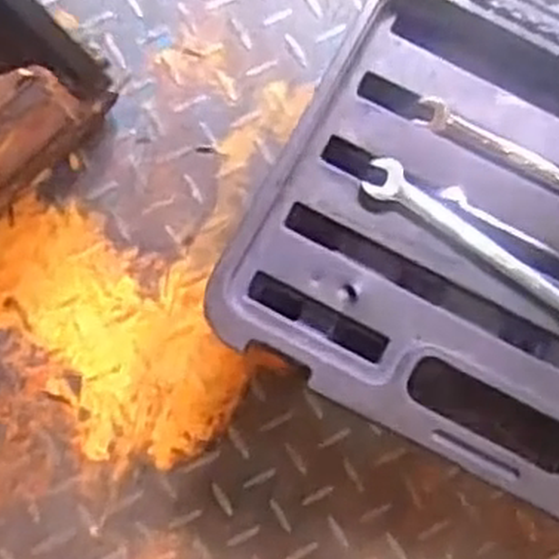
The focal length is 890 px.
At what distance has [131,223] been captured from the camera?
0.62 meters

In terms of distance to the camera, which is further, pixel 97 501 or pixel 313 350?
pixel 97 501

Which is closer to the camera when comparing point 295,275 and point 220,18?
point 295,275

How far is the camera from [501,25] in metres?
0.59

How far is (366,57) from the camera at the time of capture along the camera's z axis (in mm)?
594

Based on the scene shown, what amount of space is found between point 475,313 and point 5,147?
12.30 inches

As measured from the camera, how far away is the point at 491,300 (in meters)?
0.57

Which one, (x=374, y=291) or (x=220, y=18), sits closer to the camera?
(x=374, y=291)

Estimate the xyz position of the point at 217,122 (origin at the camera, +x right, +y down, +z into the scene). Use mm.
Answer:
(-43, -110, 629)

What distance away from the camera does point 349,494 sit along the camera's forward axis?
23.42 inches

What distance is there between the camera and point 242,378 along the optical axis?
0.61 metres

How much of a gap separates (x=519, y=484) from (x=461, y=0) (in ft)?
1.04

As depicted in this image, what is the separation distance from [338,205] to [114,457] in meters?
0.23

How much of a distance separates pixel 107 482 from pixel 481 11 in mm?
401

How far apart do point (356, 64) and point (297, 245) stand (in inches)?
5.09

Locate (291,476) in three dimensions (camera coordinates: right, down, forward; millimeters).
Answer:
(8, 132, 598)

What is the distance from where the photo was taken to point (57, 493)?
0.60 metres

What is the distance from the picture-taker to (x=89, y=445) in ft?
1.99

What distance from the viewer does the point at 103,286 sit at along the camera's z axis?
2.025 feet

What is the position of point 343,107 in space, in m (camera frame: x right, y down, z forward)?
(0.042, -0.112, 0.580)

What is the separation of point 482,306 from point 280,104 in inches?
7.82
